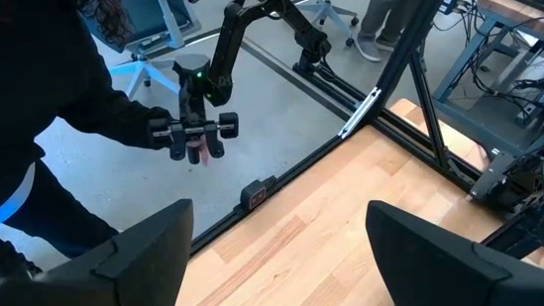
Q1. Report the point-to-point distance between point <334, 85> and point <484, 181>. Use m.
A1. Looks like 0.457 meters.

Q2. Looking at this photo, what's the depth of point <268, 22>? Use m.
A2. Around 2.904 meters.

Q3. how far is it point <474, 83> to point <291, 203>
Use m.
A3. Just about 2.234 meters.

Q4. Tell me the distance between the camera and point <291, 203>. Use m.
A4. Around 0.698 meters.

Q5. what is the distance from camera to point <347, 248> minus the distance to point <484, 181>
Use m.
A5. About -0.134 meters.

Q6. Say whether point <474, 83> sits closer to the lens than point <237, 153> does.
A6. No

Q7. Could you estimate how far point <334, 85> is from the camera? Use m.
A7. Depth: 0.976 meters.

